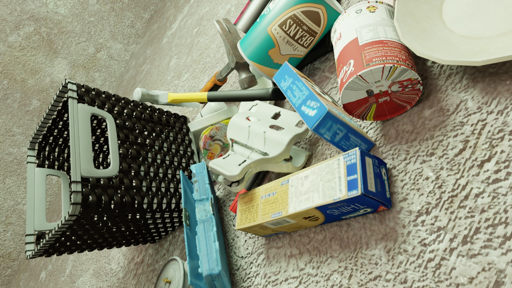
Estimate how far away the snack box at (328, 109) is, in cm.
47.5
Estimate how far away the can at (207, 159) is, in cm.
73.1
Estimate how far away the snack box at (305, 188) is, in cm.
44.6
